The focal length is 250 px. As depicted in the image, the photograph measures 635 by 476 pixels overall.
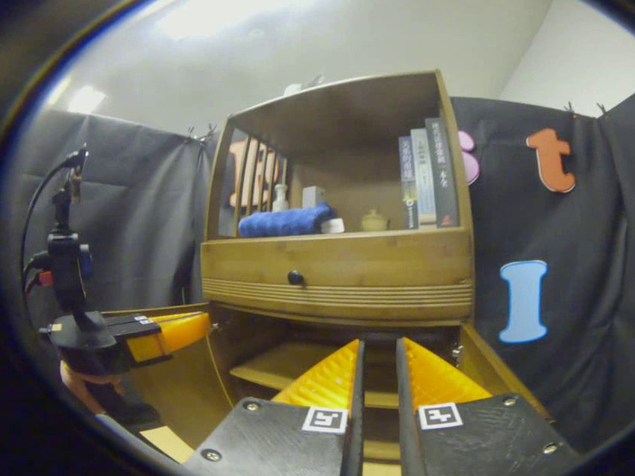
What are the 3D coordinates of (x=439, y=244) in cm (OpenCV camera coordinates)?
(16.6, 1.0, 30.2)

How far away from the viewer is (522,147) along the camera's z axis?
0.55 meters

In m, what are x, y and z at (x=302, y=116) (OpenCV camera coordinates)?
(-0.059, -0.366, 0.580)

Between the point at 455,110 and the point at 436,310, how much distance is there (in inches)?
31.86

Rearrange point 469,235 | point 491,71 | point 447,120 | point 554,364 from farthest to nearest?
point 491,71, point 554,364, point 447,120, point 469,235

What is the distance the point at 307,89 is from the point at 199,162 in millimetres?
623

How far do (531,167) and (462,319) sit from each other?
0.67m

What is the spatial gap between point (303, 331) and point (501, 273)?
0.68 m

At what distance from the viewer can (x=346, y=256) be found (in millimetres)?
354

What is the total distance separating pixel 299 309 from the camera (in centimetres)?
37.9

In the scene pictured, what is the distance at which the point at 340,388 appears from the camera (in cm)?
8.6

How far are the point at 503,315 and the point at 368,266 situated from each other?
1.791ft

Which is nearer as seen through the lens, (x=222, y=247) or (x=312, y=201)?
(x=222, y=247)

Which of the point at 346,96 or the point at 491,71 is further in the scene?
the point at 491,71

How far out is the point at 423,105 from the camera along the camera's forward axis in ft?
1.53

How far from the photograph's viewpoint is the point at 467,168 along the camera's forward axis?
24.69 inches

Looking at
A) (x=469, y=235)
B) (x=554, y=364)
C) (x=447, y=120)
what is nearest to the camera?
(x=469, y=235)

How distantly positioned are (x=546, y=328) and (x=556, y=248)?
0.997 ft

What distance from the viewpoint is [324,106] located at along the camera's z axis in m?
0.53

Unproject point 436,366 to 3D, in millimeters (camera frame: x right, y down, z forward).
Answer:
(53, 72, 92)

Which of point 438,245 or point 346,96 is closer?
point 438,245

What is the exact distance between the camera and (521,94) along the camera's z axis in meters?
1.14

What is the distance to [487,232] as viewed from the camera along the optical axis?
22.92 inches
